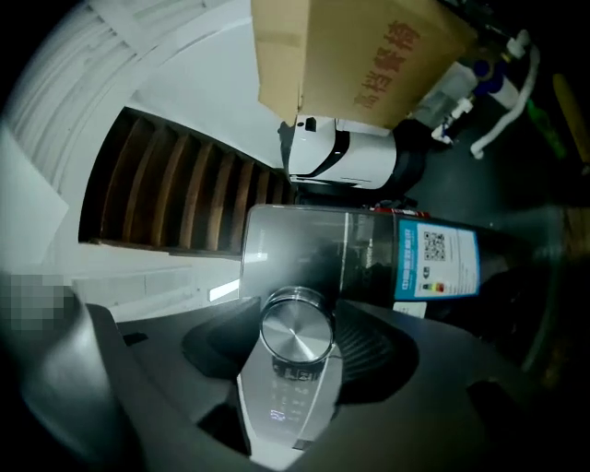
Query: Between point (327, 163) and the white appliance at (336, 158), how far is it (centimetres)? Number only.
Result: 7.3
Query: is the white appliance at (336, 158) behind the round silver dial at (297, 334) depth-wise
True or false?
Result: True.
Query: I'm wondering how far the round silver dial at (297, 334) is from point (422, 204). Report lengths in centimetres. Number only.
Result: 116.3
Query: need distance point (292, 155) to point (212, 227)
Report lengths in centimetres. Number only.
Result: 107.6
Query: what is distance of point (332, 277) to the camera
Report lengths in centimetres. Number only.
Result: 11.1
